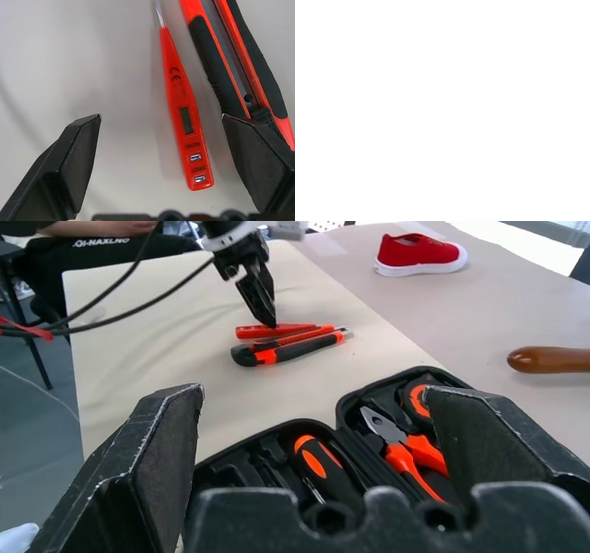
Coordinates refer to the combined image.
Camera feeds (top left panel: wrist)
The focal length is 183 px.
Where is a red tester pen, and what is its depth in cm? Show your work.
Location: (183, 115)
Opposite edges: (167, 97), (192, 91)
Span in pixels = sqrt((192 - 167)**2 + (97 - 91)**2) = 26 px
True span ~ 1.5 cm
Depth = focal length * true span / span in pixels = 183 * 1.5 / 26 = 10.6 cm
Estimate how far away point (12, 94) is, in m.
0.12
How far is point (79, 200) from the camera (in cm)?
7.2
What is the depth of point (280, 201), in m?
0.06
